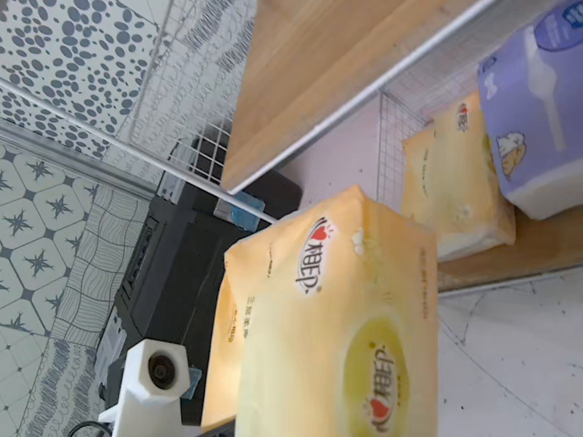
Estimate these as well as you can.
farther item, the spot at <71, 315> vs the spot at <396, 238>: spot at <71, 315>
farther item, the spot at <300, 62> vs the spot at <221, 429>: spot at <300, 62>
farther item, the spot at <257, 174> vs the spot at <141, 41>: spot at <141, 41>
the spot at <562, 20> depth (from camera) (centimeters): 33
